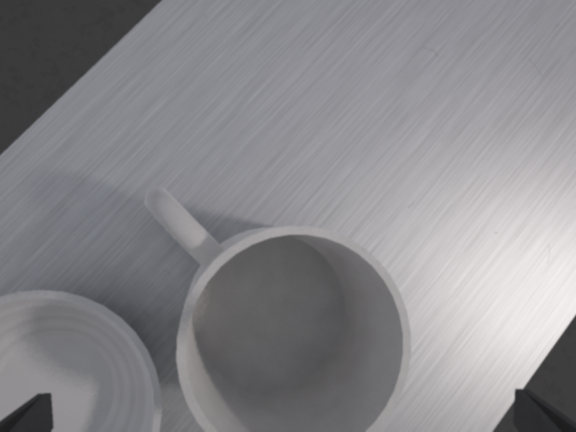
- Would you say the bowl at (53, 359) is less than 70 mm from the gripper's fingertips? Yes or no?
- no
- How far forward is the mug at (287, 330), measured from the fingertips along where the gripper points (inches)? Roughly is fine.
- Estimated 5 in.
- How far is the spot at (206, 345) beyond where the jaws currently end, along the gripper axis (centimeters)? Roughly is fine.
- Roughly 12 cm.
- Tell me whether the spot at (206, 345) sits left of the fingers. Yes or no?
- yes
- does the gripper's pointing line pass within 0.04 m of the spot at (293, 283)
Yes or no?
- yes
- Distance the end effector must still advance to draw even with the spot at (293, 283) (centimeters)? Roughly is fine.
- 14 cm or so.
